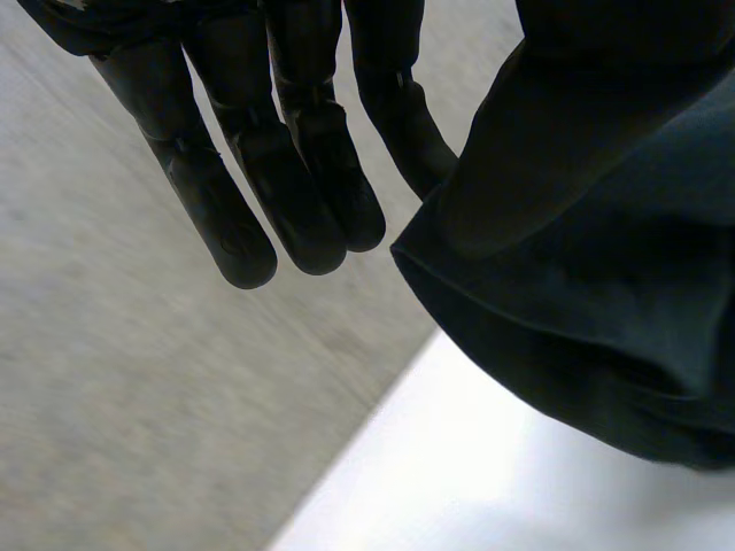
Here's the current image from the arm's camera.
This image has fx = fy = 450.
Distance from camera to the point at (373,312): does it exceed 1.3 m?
No.
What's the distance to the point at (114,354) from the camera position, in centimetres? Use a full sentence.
The camera is separated from the point at (114,354) by 52.3 cm.
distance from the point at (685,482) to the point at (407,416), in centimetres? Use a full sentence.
The distance of the point at (685,482) from the point at (407,416) is about 33.8 cm.
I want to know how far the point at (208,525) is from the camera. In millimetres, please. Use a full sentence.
The point at (208,525) sits 540 mm from the camera.
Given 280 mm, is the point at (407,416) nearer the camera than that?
No.
